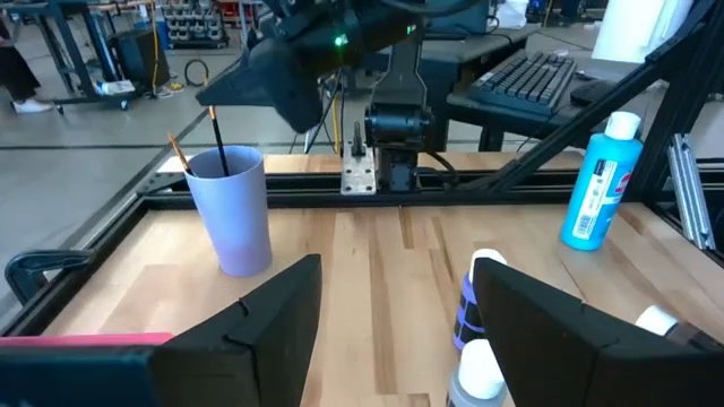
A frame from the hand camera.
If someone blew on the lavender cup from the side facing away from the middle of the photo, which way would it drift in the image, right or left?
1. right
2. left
1. right

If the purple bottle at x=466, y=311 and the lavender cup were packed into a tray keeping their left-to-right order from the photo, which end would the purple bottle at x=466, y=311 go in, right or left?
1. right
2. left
1. right

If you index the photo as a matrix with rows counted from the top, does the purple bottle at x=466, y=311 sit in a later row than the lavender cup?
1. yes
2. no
1. yes

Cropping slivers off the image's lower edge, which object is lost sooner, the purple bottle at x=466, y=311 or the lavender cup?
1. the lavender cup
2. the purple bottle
2. the purple bottle

